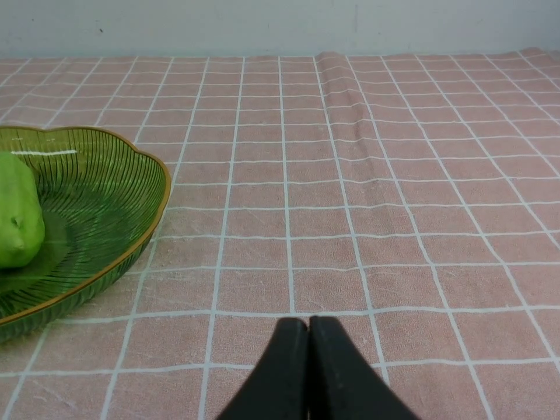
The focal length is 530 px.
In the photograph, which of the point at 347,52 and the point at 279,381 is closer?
the point at 279,381

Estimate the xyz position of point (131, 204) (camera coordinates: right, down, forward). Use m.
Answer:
(-0.114, -0.004, 0.408)

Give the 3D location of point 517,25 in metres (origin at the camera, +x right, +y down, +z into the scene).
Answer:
(0.326, -0.253, 0.727)

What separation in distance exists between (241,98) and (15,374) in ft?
1.324

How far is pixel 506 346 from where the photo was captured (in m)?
0.299

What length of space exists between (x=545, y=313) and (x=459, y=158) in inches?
7.97

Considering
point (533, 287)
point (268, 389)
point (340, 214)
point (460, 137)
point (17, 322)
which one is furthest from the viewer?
point (460, 137)

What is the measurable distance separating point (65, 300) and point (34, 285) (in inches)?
2.90

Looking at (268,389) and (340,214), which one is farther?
(340,214)

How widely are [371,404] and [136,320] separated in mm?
261

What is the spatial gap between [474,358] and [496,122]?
33.9 centimetres

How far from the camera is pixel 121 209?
0.410 metres

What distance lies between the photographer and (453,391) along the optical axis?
0.274 meters

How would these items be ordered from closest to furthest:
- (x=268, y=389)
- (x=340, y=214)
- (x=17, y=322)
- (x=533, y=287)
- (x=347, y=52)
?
(x=268, y=389) < (x=17, y=322) < (x=533, y=287) < (x=340, y=214) < (x=347, y=52)

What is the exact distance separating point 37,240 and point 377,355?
22.8cm

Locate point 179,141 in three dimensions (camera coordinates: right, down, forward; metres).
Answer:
(-0.098, -0.067, 0.521)

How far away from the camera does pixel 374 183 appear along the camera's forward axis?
45.3 centimetres

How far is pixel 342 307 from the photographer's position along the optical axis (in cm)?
32.6

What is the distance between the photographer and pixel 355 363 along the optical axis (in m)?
0.092

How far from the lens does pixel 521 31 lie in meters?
0.734

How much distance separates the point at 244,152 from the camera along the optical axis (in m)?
0.502

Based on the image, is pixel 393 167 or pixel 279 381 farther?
pixel 393 167

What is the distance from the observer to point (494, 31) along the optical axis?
2.400ft
